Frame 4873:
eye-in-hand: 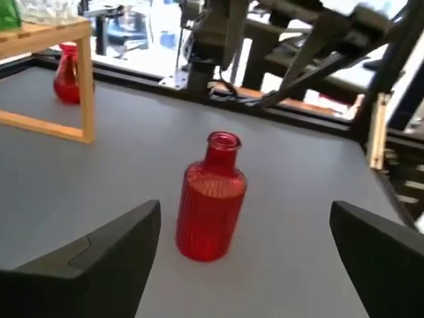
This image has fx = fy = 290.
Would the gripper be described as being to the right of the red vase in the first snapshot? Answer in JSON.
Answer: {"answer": true}
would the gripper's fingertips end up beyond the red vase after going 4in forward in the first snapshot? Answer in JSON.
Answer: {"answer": false}
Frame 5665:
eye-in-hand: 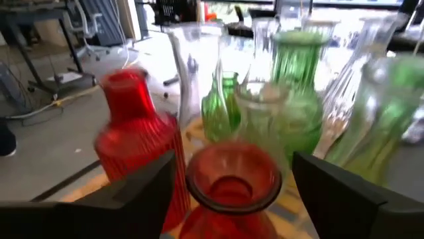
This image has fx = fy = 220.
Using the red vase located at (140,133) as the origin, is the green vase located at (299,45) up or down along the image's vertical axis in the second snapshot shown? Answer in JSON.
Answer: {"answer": "up"}
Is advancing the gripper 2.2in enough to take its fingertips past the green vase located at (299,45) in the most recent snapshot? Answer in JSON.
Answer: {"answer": false}
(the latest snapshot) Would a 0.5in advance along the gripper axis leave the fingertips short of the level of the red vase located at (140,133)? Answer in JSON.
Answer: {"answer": true}
